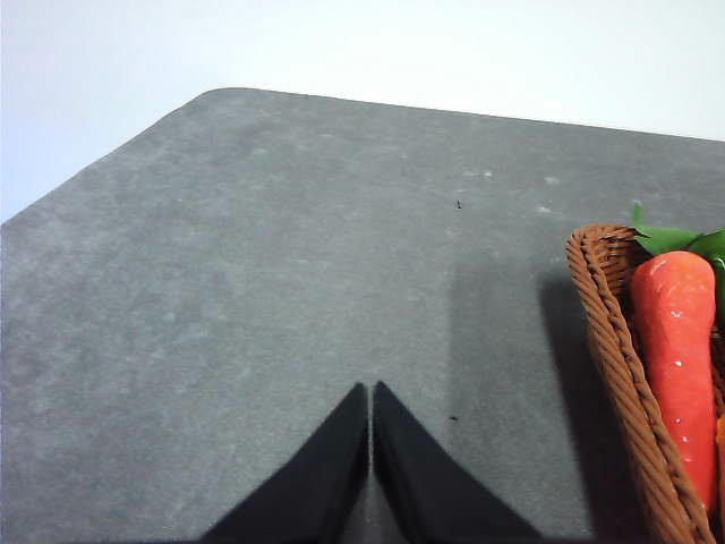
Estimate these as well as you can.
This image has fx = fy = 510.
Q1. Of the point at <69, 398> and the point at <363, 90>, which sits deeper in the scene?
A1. The point at <363, 90>

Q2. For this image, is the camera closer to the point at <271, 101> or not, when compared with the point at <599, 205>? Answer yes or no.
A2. No

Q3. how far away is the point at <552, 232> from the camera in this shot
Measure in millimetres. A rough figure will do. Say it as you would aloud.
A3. Four hundred fifty millimetres

